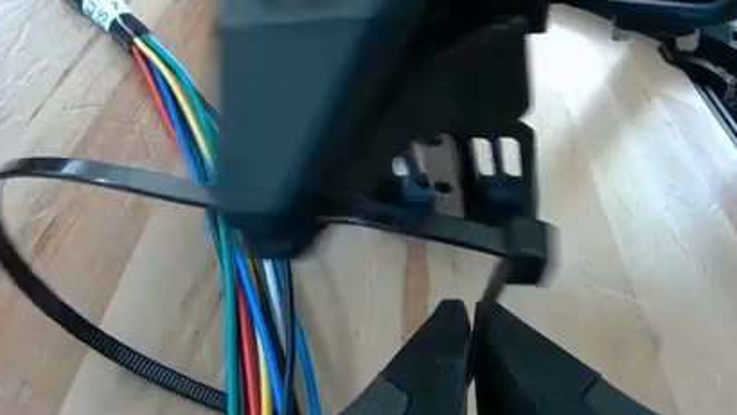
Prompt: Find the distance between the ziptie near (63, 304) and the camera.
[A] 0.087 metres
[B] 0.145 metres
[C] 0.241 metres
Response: B

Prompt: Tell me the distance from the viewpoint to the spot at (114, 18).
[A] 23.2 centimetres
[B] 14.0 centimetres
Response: A

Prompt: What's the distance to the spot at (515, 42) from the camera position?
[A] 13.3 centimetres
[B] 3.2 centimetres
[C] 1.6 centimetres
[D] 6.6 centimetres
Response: A

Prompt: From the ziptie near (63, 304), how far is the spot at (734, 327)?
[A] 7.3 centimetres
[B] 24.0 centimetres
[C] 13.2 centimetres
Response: B

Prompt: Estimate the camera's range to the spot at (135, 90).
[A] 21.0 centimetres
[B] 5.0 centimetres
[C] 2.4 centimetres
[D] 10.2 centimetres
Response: A

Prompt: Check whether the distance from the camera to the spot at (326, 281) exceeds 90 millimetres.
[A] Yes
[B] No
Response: A

